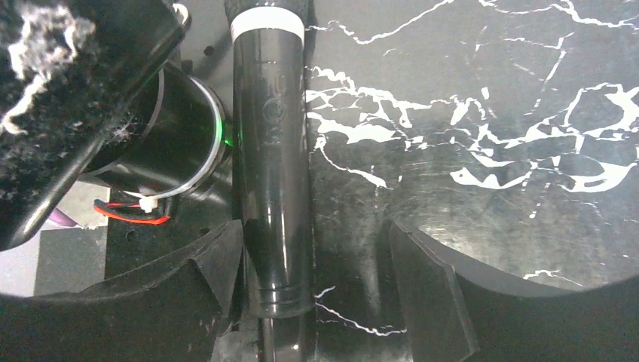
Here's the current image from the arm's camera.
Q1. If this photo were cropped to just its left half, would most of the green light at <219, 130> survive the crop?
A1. yes

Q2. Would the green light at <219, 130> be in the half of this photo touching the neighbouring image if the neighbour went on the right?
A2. no

